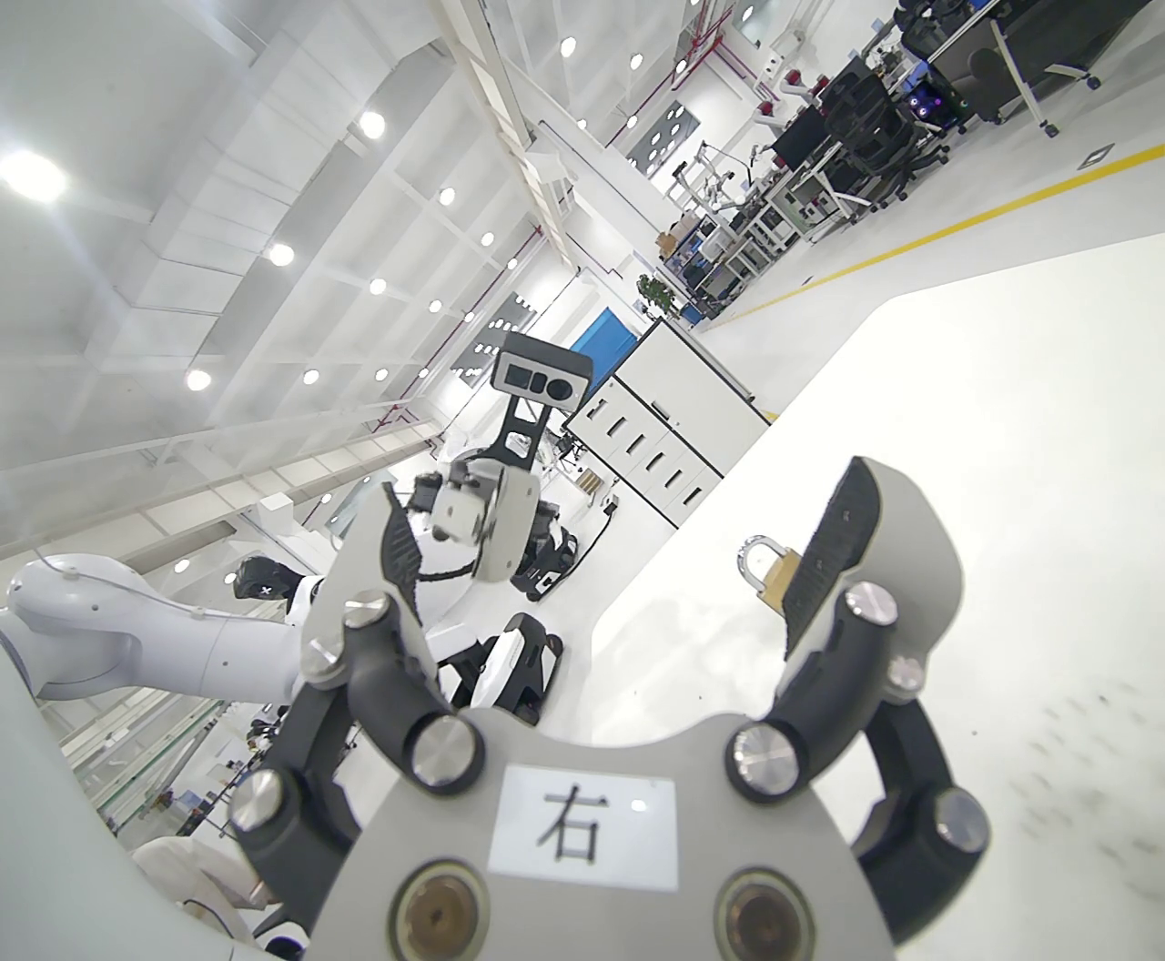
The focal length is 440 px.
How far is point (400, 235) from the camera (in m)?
4.134
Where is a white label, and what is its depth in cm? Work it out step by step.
Location: (564, 825)
Opposite edges: (497, 819), (676, 836)
Span in pixels = √((676 − 497)² + (836 − 819)²) = 180 px
True span ≈ 2.1 cm
Depth = focal length × true span ÷ span in pixels = 440 × 2.1 ÷ 180 = 5.1 cm
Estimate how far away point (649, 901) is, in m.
0.044
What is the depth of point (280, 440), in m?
4.717
